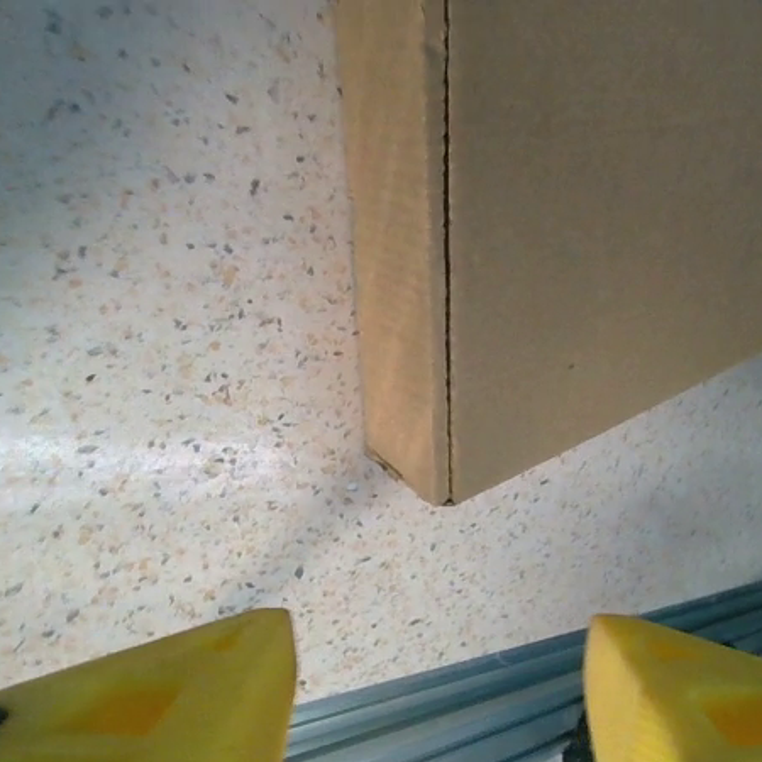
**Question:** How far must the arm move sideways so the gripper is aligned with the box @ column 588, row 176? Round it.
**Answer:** Right by 4 centimetres

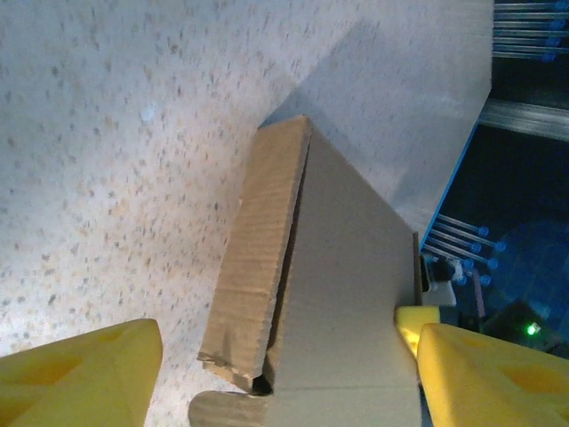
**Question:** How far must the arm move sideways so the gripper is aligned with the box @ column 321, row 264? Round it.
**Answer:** Right by 2 centimetres

